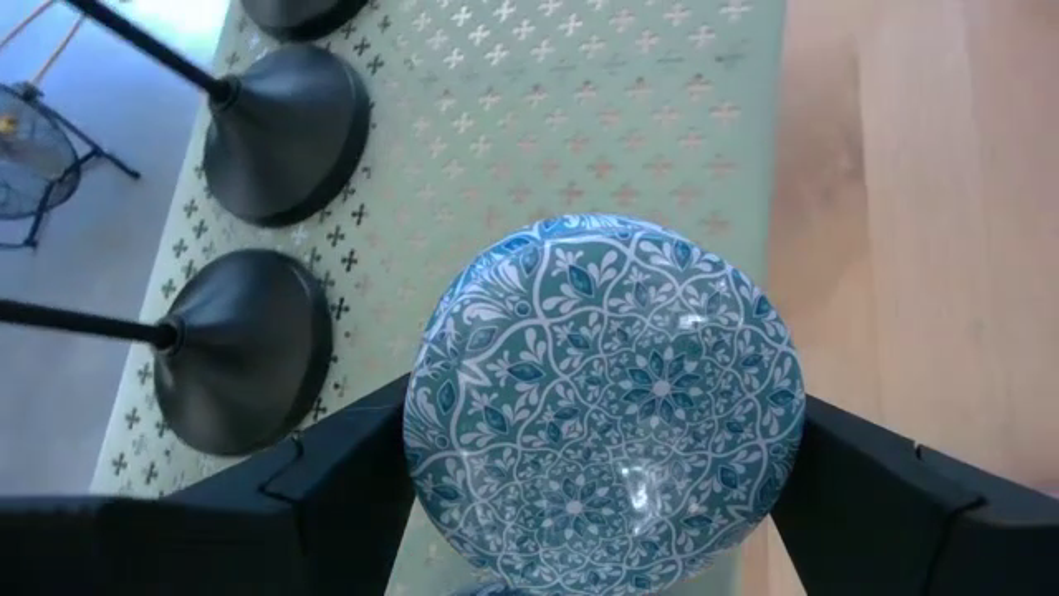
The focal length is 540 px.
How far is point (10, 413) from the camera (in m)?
1.724
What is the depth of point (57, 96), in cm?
201.2
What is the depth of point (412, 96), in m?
0.179
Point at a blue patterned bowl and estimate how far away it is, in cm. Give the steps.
Location: (604, 403)
Edges: (406, 404), (803, 404)
Size in pixels = 803 - 406 = 397 px
Real size ≈ 6.1 cm
Depth = focal length × real size / size in pixels = 540 × 6.1 / 397 = 8.3 cm
